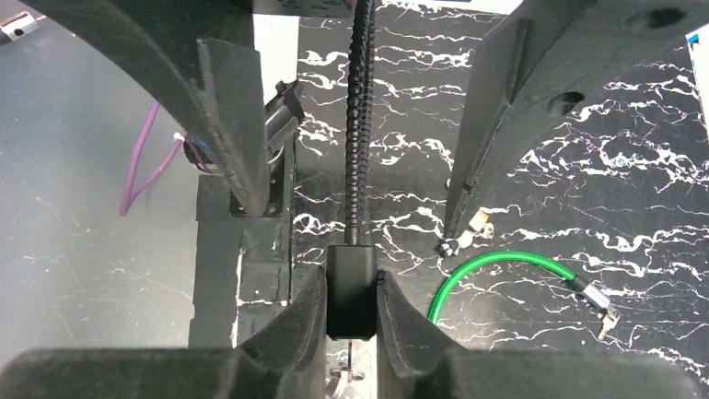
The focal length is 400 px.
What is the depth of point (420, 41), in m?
0.637
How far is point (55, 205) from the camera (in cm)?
50.0
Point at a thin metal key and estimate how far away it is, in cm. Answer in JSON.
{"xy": [612, 313], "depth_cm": 57.8}
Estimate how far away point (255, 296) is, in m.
0.513
